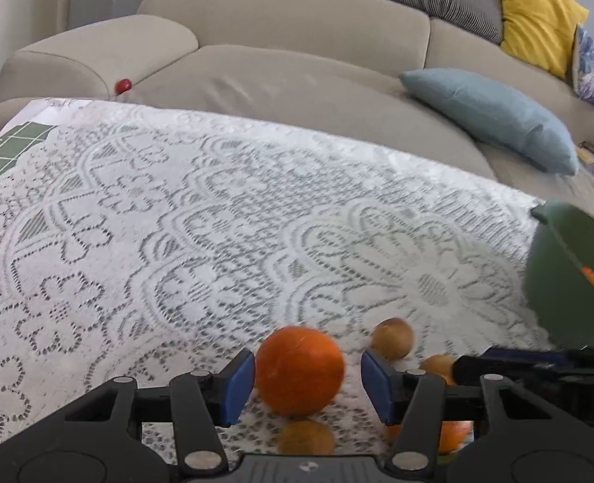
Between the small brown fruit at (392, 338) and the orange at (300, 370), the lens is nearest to the orange.
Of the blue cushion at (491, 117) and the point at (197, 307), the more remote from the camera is the blue cushion at (491, 117).
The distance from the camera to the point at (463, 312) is 258mm.
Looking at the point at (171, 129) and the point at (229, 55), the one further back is the point at (229, 55).
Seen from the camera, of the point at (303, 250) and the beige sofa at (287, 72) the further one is the beige sofa at (287, 72).
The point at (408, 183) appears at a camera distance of 414mm.
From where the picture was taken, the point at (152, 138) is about 384mm away.
